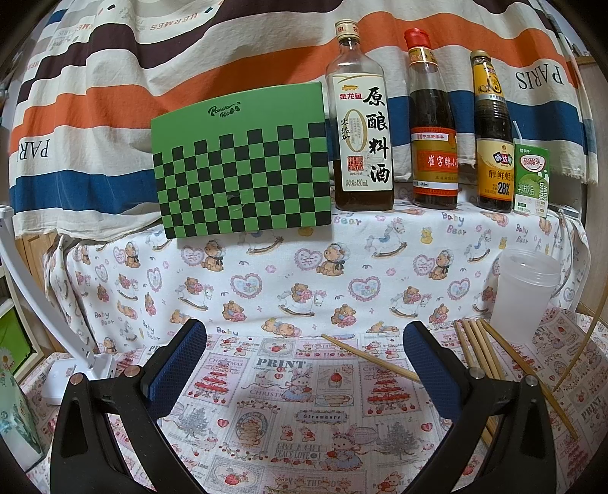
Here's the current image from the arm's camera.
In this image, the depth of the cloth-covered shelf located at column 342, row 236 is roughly 23.6 cm.
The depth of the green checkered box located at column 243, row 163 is 19.1 cm.
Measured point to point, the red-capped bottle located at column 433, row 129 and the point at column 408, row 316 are 23.2 cm apart.
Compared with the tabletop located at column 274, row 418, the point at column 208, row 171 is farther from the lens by 2.7 cm.
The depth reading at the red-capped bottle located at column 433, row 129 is 21.7 cm.
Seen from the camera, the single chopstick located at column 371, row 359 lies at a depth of 23.0 cm.
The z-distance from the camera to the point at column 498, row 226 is 21.8 cm.
